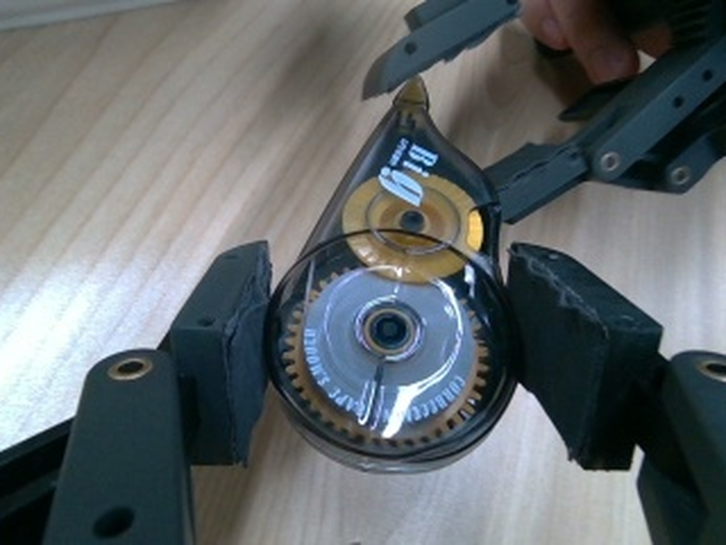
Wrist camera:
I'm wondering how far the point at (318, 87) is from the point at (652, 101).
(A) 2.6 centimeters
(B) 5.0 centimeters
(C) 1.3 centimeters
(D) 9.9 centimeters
D
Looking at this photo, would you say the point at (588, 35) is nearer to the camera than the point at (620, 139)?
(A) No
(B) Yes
A
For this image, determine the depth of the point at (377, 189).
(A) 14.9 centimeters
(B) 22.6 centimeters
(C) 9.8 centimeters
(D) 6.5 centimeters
C
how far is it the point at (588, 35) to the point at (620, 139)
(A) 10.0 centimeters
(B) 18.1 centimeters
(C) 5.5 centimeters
C
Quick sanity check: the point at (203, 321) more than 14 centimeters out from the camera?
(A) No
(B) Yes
A
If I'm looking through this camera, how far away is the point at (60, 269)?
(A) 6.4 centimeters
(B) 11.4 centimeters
B
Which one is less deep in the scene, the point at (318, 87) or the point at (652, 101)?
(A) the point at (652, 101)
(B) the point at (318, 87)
A
